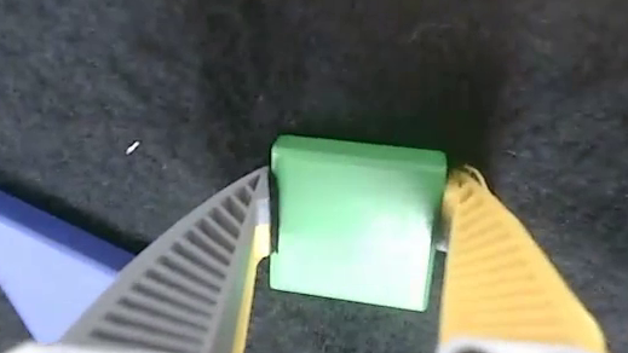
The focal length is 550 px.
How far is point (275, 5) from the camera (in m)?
0.114
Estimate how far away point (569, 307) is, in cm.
8.6
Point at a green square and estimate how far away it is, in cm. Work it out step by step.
Position in the image: (357, 230)
Edge pixels: (277, 212), (433, 232)
Size in the image = √((433 - 277)² + (232 - 212)²) = 157 px
True size ≈ 3.6 cm
Depth = focal length × true size / size in the image = 550 × 3.6 / 157 = 12.6 cm
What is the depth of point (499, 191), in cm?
12.7
